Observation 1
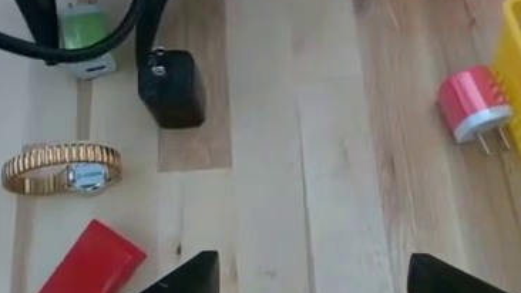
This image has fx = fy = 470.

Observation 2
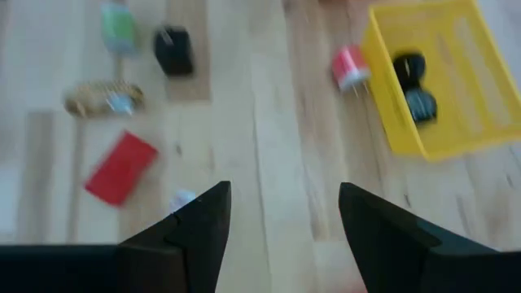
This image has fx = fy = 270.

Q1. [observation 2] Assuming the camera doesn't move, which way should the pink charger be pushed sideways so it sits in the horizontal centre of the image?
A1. left

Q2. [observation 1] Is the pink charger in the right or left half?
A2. right

